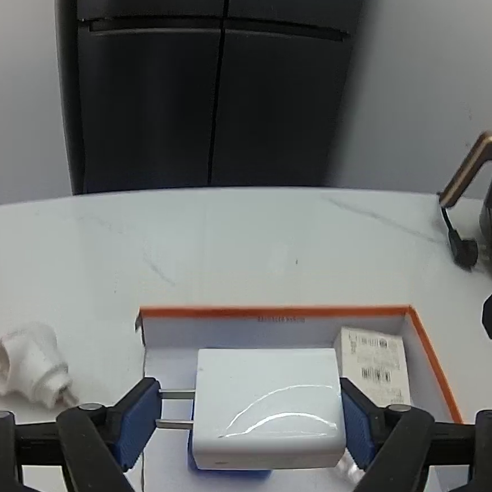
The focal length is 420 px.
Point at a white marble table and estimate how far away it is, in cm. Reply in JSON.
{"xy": [192, 249], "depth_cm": 45.3}
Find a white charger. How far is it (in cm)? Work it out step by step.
Pixel: (268, 407)
Endpoints: (194, 410), (342, 409)
Size in the image = √((342 − 194)² + (410 − 409)²) = 148 px
Real size ≈ 4.7 cm
Distance = focal length × real size ÷ size in the image = 420 × 4.7 ÷ 148 = 13.3 cm
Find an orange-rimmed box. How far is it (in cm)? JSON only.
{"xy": [428, 354], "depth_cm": 32.9}
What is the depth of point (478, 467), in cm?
6.8
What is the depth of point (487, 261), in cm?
50.7
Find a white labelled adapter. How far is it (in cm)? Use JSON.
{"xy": [373, 365], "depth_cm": 33.3}
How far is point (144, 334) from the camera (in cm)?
34.2
